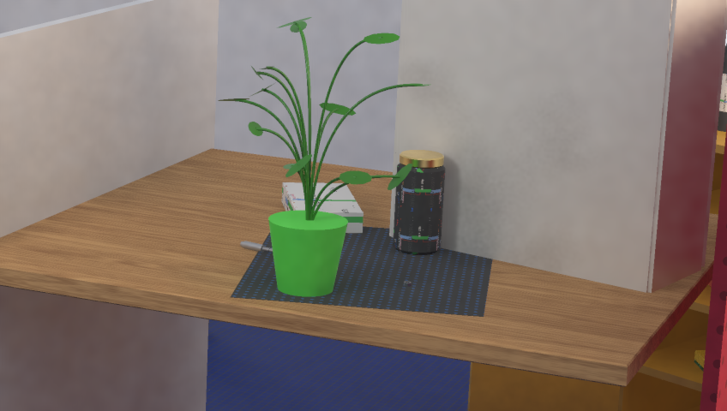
From this vantage point, how far off is the spot at pixel 572,209? Answer in a sentence. Answer: The image puts the spot at pixel 572,209 at a depth of 2.91 m.
How far from the spot at pixel 587,195 is the plug near 255,247? Answer in a sentence. Answer: The distance from the plug near 255,247 to the spot at pixel 587,195 is 0.50 m.
Depth reading at the jar near 419,203? Answer in a sentence. Answer: The z-distance from the camera to the jar near 419,203 is 2.98 m.
Camera-to-spot at pixel 587,195 range? Answer in a sentence. Answer: The spot at pixel 587,195 is at a depth of 2.89 m.
